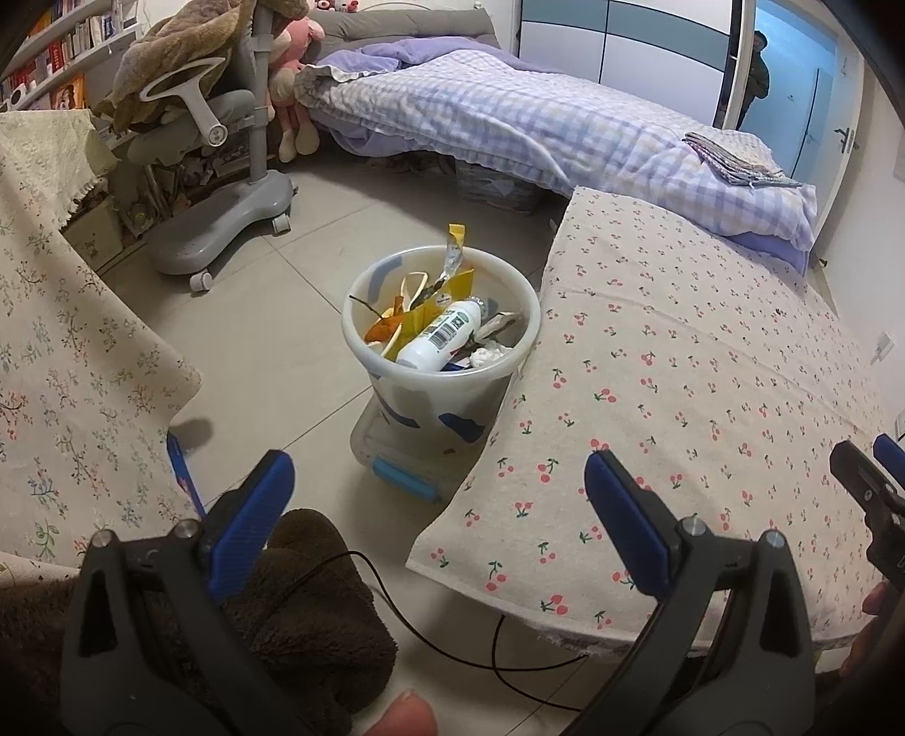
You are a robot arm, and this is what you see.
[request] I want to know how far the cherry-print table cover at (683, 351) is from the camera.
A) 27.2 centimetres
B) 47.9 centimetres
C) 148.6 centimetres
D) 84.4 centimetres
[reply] A
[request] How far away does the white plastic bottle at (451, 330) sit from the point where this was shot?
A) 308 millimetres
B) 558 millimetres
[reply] A
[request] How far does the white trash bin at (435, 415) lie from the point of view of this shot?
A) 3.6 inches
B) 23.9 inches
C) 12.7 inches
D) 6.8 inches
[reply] C
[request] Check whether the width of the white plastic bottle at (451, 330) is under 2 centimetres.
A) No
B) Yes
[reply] A
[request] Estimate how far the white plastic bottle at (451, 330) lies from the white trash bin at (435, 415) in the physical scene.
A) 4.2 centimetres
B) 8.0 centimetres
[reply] B
